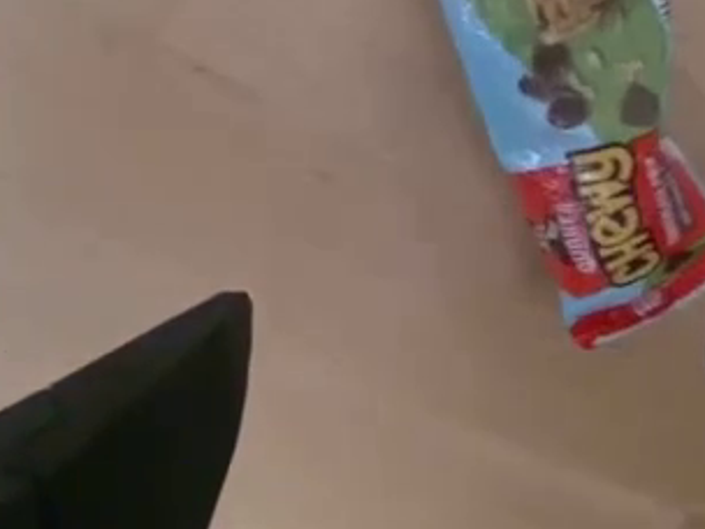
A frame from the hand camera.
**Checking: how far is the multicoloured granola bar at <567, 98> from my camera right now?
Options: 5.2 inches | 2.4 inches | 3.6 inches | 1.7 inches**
5.2 inches

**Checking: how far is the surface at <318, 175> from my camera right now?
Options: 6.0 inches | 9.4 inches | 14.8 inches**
6.0 inches

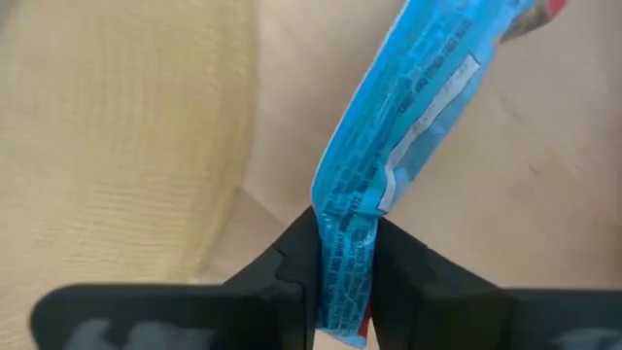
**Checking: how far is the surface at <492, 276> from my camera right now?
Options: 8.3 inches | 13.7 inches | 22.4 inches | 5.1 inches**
5.1 inches

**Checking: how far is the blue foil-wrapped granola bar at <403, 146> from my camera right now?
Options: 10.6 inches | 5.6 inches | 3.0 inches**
3.0 inches

